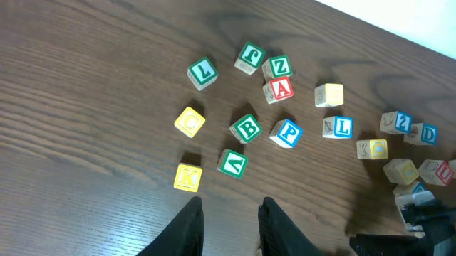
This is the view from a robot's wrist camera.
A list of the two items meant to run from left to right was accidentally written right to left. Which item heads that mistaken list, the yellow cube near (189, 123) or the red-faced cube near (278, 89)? The red-faced cube.
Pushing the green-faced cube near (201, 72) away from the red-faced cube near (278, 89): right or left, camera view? Left.
